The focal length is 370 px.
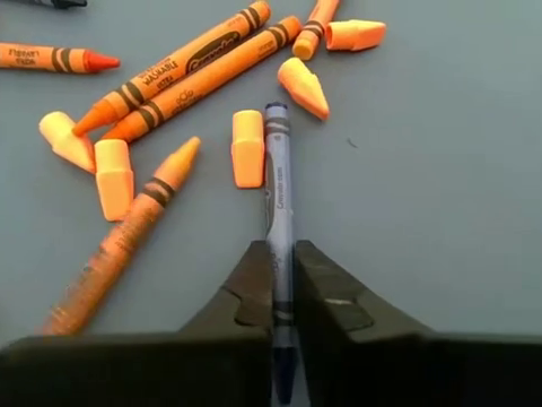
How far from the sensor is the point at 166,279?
0.108 m

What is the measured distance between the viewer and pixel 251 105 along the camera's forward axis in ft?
0.445

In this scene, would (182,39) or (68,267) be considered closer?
(68,267)

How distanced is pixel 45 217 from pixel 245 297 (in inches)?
3.09

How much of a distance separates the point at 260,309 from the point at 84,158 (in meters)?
0.080

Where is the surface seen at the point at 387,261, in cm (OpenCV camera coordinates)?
(3.6, 1.8, 11.7)

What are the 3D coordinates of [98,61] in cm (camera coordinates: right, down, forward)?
(-6.4, -5.3, 13.3)

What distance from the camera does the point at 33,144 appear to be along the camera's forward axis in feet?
0.397

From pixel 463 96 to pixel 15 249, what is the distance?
0.551 ft

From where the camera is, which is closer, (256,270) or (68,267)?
(256,270)

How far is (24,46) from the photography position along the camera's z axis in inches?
5.13

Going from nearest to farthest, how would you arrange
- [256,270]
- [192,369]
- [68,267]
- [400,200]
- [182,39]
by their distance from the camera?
1. [192,369]
2. [256,270]
3. [68,267]
4. [400,200]
5. [182,39]

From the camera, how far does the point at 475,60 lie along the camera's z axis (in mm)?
156

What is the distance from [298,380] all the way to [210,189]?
63 millimetres

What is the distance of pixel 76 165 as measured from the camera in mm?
119

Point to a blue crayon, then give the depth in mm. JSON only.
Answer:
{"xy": [278, 192], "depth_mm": 115}

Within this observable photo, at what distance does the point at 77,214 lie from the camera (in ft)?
0.370

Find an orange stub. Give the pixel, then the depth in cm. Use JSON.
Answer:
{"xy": [247, 147], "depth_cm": 11.8}

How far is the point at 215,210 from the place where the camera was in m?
0.118
